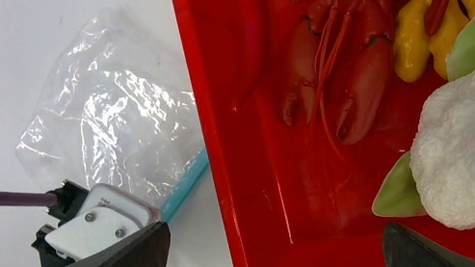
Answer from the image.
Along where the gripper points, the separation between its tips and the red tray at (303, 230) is 10 centimetres.
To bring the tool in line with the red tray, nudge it right.
